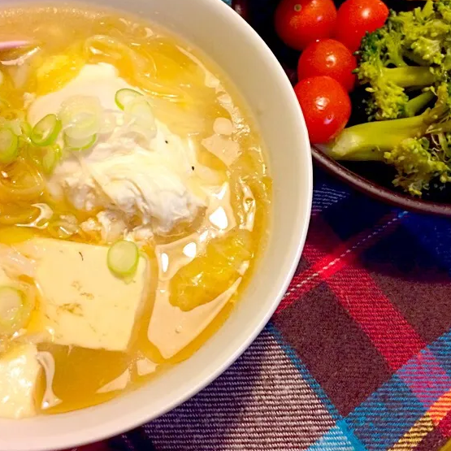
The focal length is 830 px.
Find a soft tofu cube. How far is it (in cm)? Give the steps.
Pixel: (84, 295)
Edges: (26, 241), (130, 337)
Size in the image = √((130 - 26)² + (337 - 241)²) = 142 px
True size ≈ 4.7 cm
Distance = focal length × true size / size in the image = 830 × 4.7 / 142 = 27.5 cm
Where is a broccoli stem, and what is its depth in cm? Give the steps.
Pixel: (374, 138)
Edges: (328, 153), (426, 123)
Size in the image = √((426 - 328)² + (153 - 123)²) = 102 px
True size ≈ 4.1 cm
Distance = focal length × true size / size in the image = 830 × 4.1 / 102 = 33.4 cm
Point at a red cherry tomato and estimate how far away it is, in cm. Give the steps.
Pixel: (323, 106)
Edges: (315, 75), (331, 140)
Size in the image = √((331 - 315)² + (140 - 75)²) = 67 px
True size ≈ 2.6 cm
Distance = focal length × true size / size in the image = 830 × 2.6 / 67 = 32.2 cm
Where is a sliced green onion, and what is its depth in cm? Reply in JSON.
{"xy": [6, 311], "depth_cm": 27.1}
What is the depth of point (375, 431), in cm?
29.4
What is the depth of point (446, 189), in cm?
32.7
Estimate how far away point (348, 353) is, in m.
0.30
